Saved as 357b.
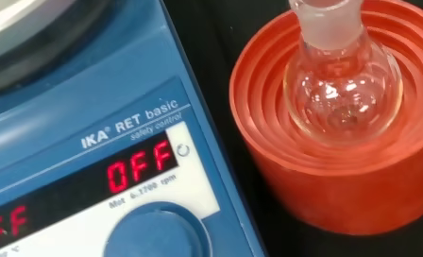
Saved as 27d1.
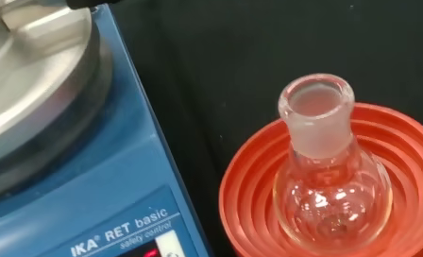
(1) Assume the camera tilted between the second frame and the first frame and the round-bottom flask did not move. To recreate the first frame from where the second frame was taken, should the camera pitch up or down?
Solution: Down.
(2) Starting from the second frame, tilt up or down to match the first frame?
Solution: Down.
